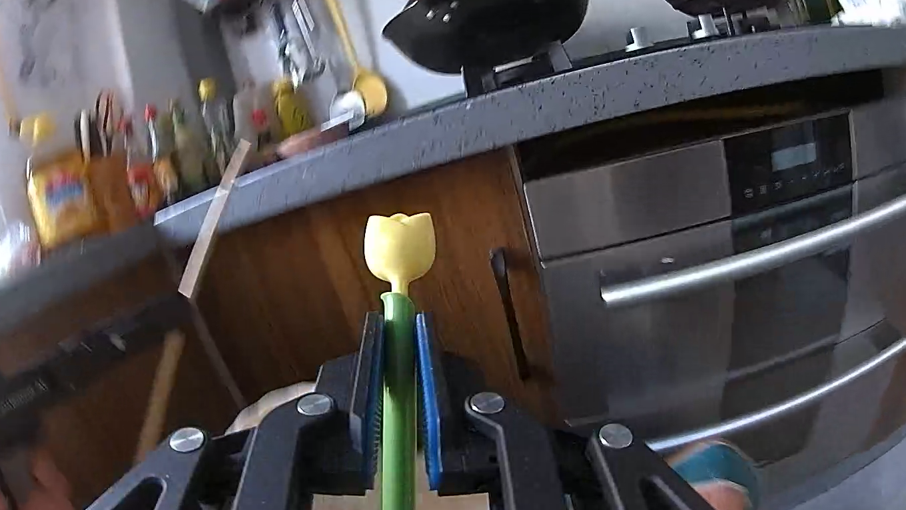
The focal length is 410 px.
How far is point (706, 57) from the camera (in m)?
0.240
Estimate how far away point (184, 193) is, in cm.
78.3
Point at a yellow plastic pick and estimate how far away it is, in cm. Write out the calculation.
Location: (399, 245)
Endpoints: (364, 254), (435, 254)
Span in the image = 435 − 364 = 71 px
Actual span ≈ 2.5 cm
Distance = focal length × actual span ÷ span in the image = 410 × 2.5 ÷ 71 = 14.4 cm
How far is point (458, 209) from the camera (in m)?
0.380
